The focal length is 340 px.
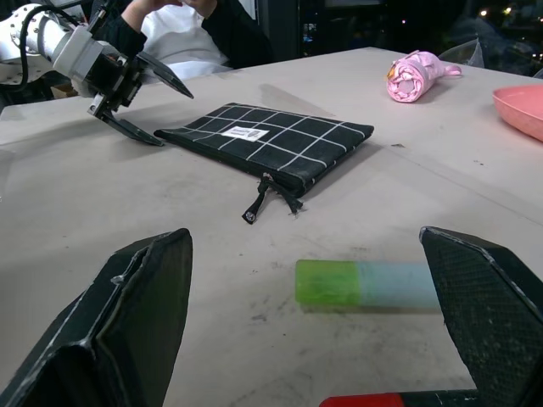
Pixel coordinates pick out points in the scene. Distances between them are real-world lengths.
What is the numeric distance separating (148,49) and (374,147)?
73.8 centimetres

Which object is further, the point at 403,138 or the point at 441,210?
the point at 403,138

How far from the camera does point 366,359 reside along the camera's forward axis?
161 millimetres

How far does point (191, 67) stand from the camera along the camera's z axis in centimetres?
88.1

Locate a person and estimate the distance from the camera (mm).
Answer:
(194, 25), 885 mm

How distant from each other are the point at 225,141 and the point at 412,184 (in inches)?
7.26

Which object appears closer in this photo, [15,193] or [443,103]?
[15,193]

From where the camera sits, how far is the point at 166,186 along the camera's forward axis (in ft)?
1.021

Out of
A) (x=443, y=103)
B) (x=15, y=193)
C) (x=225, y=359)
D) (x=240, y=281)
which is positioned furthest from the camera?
(x=443, y=103)

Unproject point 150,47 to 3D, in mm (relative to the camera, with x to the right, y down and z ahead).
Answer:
(-302, -410, 855)

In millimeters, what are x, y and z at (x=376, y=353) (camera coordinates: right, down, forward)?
(54, 73, 163)

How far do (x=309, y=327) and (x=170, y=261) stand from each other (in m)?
0.119

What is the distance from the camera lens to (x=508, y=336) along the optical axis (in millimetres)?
63

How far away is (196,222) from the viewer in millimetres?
261

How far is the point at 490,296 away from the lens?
68 millimetres

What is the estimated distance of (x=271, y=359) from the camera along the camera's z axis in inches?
6.42

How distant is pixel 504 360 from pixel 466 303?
0.049ft

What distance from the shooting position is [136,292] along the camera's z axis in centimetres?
6.3
